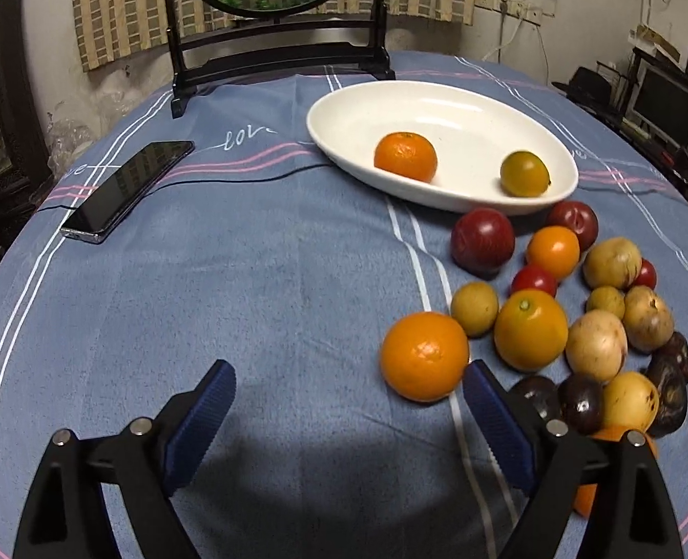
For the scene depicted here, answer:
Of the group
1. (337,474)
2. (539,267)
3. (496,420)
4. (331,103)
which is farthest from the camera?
(331,103)

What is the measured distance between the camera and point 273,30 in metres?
0.376

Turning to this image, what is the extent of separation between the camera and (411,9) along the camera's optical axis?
2.329 ft

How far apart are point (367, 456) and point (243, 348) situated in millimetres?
77

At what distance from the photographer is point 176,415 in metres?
0.073

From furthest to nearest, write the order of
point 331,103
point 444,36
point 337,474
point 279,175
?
point 444,36, point 331,103, point 279,175, point 337,474

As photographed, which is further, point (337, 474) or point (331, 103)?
point (331, 103)

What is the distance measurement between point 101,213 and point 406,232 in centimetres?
25.5

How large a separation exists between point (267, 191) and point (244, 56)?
0.360m

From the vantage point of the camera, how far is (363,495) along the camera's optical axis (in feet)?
0.333

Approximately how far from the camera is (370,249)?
183 millimetres

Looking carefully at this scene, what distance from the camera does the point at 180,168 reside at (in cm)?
25.6

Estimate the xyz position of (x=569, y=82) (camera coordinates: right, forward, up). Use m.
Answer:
(0.939, 0.861, 0.817)

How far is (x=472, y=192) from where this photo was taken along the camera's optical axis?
8.82 inches

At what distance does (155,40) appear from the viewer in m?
0.715

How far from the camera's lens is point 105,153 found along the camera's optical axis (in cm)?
28.4

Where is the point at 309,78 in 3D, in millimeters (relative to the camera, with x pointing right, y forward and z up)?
(-57, 440, 329)

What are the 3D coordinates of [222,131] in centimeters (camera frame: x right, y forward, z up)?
(-13.6, 30.5, 16.4)

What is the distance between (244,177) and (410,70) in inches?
16.67

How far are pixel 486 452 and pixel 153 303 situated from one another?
0.191m

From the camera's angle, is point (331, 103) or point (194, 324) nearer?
point (194, 324)

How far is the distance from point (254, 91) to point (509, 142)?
1.149 feet

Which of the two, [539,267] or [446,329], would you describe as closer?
[446,329]
